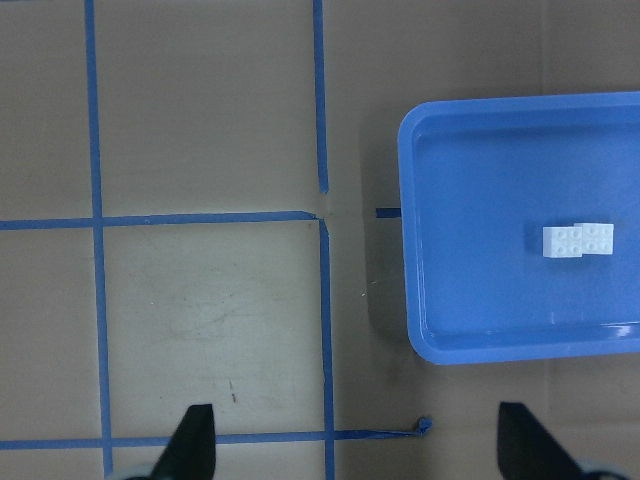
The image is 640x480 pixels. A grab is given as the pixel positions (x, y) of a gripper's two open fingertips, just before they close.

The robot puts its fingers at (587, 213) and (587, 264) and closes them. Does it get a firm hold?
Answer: Yes

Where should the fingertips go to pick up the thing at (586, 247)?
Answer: [[573, 215], [574, 264]]

